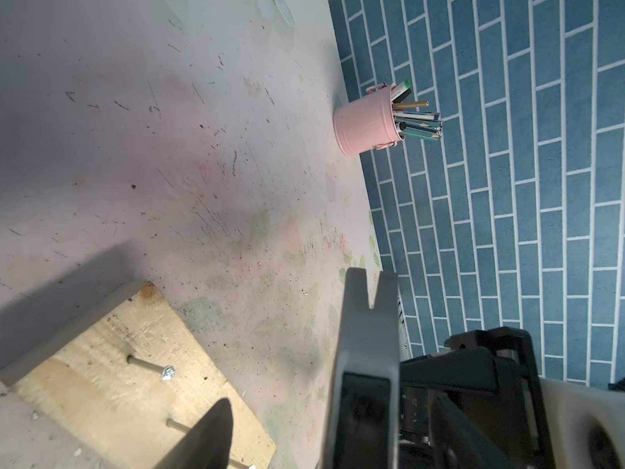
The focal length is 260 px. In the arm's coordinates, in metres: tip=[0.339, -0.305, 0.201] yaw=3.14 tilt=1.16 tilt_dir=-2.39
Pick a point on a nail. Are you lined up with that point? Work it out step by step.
Nail: pixel (149, 365)
Spot straight below the gripper: (139, 363)
Gap right in the picture ≈ 0.006 m
Gap up in the picture ≈ -0.002 m
Picture right, in the arm's axes = (cos(yaw), sin(yaw)) = (cos(3.14), sin(3.14)) = (-1.000, 0.002)
Picture up, in the arm's axes = (-sin(yaw), cos(yaw)) = (-0.002, -1.000)
Move = gap right · picture right + gap up · picture up = 0.006 · (-1.000, 0.002) + (-0.002) · (-0.002, -1.000) = (-0.006, 0.002) m
New position = tip + move = (0.339, -0.305) + (-0.006, 0.002) = (0.333, -0.303) m
Distance to move = √((-0.006)² + 0.002²) = 0.006 m
Lined up (within 0.02 m)? 0.006 < 0.02, so yes
